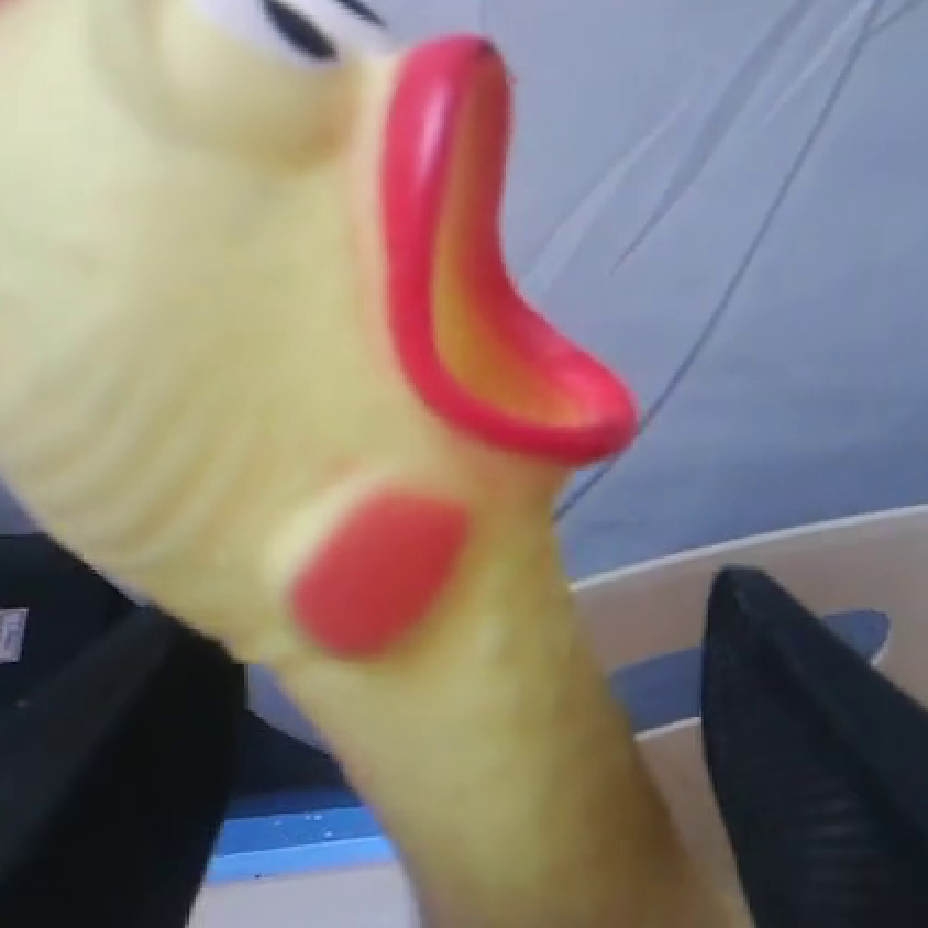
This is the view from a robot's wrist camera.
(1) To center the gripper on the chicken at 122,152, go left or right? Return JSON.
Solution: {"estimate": "left"}
